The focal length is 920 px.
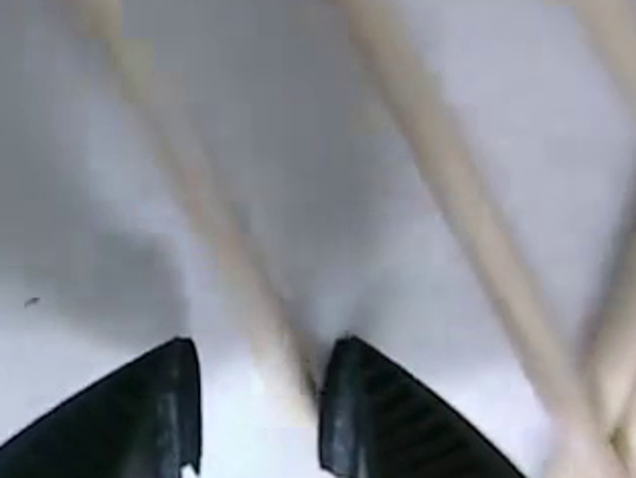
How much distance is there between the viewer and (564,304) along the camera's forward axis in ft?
0.46

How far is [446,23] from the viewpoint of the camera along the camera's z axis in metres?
0.12

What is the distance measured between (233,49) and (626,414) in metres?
0.08

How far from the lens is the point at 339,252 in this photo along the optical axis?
0.428 ft

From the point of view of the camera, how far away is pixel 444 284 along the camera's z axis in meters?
0.14

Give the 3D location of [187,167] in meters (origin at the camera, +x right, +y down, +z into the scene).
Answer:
(-0.017, -0.010, 0.121)

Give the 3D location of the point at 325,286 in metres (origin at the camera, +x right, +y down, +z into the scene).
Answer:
(0.001, 0.007, 0.133)

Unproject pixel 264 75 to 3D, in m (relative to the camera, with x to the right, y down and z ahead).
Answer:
(-0.007, -0.021, 0.116)

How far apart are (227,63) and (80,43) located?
1.9 centimetres

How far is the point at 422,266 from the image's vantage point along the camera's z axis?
0.13m

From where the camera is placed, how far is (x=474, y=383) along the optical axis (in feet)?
0.47

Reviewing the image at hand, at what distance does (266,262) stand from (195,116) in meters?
0.02

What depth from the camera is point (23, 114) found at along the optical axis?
114 millimetres

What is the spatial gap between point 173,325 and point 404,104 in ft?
0.15

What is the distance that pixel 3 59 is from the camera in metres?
0.11

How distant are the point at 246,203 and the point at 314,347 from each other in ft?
0.09

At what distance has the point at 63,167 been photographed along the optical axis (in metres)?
0.12
